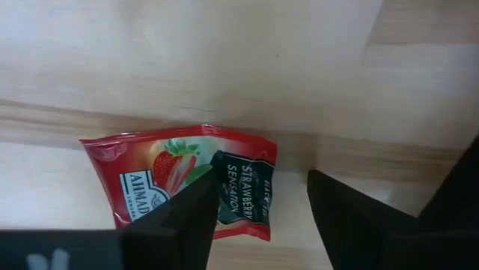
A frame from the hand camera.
### Please give the horizontal and the vertical move that line up the jaws with the red strawberry sachet. Roughly is fine. Reply in plain English.
About 0.05 m to the left and 0.01 m up.

